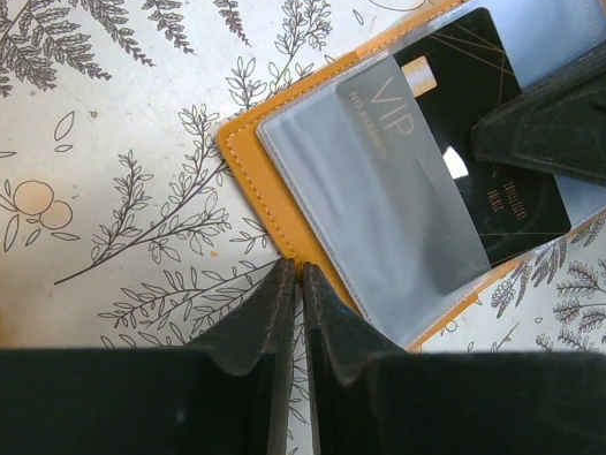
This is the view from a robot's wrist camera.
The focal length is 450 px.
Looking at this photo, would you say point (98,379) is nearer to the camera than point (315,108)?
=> Yes.
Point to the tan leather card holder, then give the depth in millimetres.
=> (249,168), 142 millimetres
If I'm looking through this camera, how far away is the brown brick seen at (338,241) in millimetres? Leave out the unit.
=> Not in view.
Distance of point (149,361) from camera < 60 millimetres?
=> Yes.
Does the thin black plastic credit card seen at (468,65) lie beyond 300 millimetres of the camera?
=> No.
